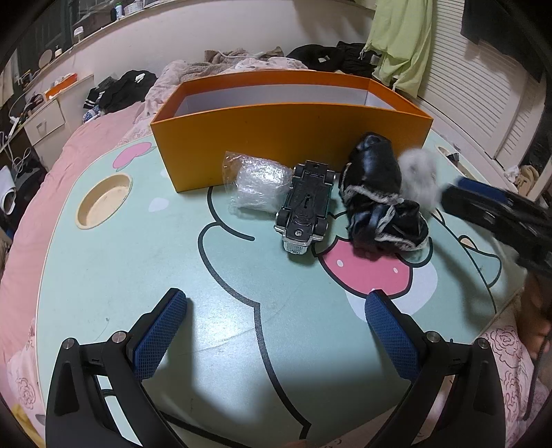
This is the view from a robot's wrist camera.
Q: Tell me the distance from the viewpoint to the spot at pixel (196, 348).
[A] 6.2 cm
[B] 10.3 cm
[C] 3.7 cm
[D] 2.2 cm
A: [B] 10.3 cm
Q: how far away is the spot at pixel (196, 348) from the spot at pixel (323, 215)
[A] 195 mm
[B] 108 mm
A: [B] 108 mm
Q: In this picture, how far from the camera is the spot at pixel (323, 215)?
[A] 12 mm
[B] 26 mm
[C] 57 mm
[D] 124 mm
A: [D] 124 mm
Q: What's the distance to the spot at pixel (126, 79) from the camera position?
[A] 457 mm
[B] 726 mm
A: [B] 726 mm
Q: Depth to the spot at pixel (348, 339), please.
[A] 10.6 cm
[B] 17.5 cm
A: [A] 10.6 cm
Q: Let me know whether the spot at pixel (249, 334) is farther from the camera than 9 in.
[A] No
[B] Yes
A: [A] No
